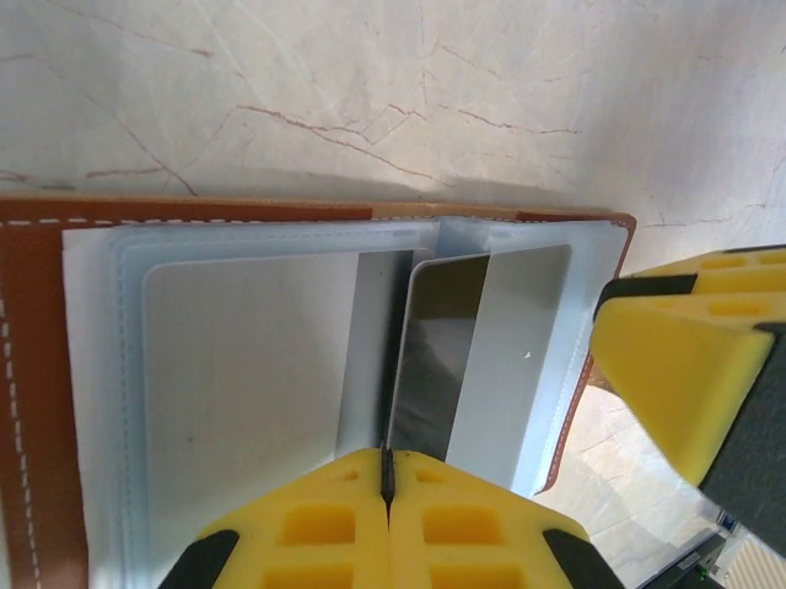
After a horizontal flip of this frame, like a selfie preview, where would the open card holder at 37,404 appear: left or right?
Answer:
right
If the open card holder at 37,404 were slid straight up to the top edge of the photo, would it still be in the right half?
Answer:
no
